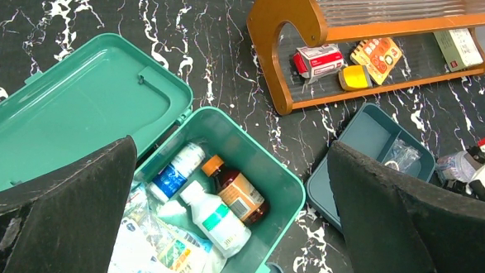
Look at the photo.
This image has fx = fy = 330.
* **end effector to the orange cap axial:** 13.8 centimeters
* **sideways offset of the orange cap from fingertips:** 2.4 centimeters to the left
* **lateral gap to the blue label near (168,180):** 8.1 centimeters to the left
* **TCP lateral offset to the green label near (212,220):** 2.4 centimeters to the left
* **the green label near (212,220) distance from lens:** 39.3 centimeters
* **depth at the blue label near (168,180):** 41.1 centimeters
